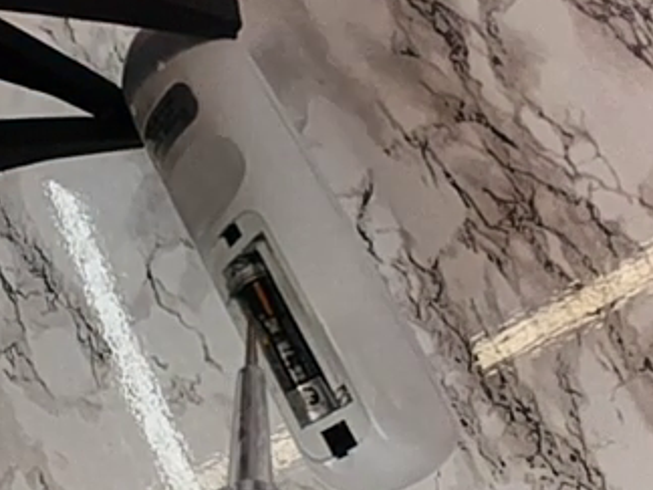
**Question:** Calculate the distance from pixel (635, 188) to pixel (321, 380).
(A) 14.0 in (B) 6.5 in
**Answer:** B

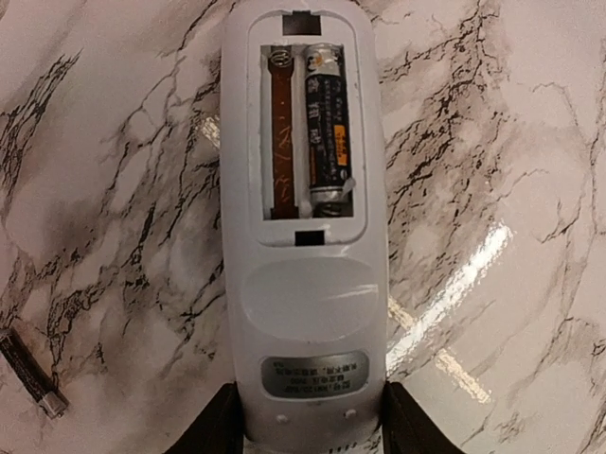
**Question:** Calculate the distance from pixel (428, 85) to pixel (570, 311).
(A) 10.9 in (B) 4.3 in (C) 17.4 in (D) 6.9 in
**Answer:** B

